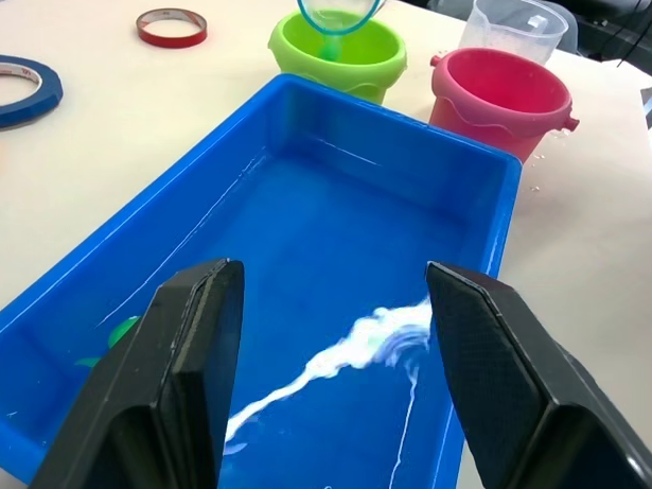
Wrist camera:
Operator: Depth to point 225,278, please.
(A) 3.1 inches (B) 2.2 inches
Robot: A
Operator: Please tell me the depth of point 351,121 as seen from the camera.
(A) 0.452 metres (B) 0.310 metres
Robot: B
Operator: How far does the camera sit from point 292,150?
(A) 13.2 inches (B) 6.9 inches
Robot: A
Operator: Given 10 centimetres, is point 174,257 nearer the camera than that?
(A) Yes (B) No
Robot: B
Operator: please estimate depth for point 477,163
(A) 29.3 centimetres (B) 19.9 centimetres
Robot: A
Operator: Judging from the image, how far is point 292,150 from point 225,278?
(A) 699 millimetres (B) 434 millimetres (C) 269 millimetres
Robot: C
